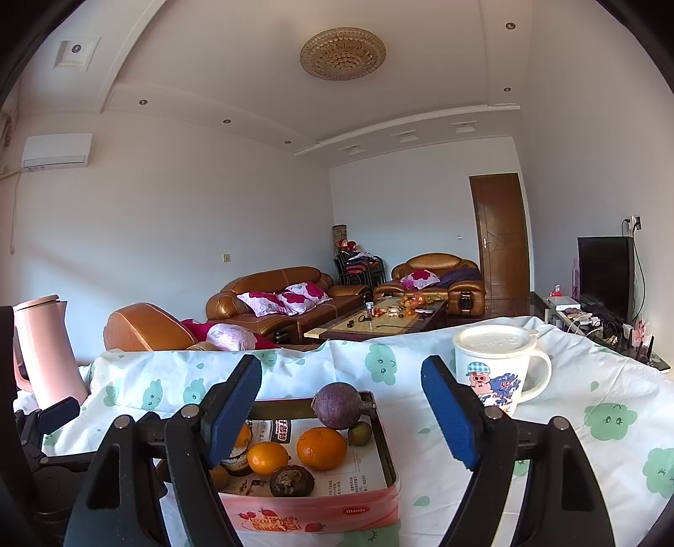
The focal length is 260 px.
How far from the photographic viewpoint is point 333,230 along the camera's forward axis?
4887 millimetres

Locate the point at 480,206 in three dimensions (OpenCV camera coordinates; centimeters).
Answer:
(234.0, -139.8, 371.8)

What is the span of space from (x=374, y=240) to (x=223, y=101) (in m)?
3.395

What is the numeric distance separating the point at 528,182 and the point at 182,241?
4.847m

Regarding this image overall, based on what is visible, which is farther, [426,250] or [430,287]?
[426,250]

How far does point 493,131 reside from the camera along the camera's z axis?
10.165ft

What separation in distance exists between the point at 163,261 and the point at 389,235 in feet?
11.745

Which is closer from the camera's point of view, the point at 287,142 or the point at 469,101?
the point at 469,101

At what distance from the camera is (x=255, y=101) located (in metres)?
2.274

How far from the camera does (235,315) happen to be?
2.445 metres

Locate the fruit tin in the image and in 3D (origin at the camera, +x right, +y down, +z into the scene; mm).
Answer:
(312,511), at (-18, 147, 123)

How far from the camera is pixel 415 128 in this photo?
3289 mm

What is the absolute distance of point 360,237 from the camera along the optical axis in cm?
473.9

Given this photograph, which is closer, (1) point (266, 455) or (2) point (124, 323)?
(1) point (266, 455)

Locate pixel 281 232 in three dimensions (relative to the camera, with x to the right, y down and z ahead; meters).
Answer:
(-0.866, -0.839, 3.682)

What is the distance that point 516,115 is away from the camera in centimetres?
246.0

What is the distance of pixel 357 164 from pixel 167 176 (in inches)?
137.47

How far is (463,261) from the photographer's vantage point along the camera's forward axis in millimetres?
3622
